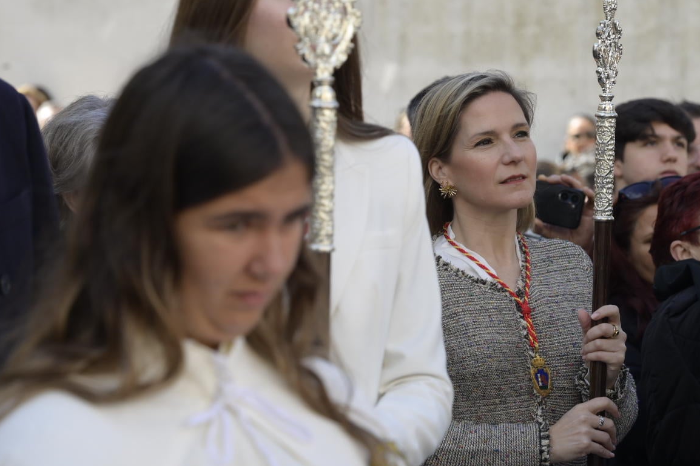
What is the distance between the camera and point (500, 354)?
3.78 meters

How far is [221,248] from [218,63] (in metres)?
0.30

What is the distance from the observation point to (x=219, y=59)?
2096 mm

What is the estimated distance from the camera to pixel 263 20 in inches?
108

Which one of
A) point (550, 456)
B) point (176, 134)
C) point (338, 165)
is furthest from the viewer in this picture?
point (550, 456)

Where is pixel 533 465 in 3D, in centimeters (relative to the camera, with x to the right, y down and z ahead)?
(48, 61, 368)

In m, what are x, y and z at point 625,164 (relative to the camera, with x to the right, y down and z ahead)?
(1.14, -0.28, 5.74)

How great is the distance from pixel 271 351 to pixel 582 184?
9.75 feet

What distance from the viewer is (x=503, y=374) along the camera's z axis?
3783 mm

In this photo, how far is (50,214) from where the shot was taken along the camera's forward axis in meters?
2.98

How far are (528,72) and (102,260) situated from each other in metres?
9.17

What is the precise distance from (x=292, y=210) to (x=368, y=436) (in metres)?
0.39

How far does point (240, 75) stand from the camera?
2082 mm

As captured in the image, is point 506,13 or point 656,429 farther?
point 506,13

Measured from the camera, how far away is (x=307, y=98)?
286 centimetres

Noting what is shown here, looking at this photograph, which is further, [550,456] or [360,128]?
[550,456]

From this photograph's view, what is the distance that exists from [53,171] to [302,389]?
6.21 feet

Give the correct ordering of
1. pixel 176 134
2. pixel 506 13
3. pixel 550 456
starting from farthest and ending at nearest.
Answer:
pixel 506 13
pixel 550 456
pixel 176 134

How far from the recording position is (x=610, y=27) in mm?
3936

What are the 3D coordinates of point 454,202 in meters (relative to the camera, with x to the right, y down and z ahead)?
(0.31, -0.09, 4.16)

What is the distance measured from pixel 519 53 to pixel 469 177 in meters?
7.06

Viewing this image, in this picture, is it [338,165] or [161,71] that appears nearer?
[161,71]

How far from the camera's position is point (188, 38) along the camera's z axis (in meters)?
2.53
